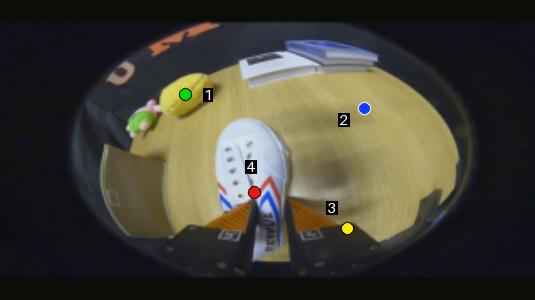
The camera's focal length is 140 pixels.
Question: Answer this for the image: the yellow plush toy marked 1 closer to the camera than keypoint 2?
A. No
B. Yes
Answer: A

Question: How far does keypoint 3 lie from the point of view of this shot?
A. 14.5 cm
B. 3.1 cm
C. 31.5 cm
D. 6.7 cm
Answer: D

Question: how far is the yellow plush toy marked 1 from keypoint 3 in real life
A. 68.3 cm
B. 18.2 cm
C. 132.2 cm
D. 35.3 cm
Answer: D

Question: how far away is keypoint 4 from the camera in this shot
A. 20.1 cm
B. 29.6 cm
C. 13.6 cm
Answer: C

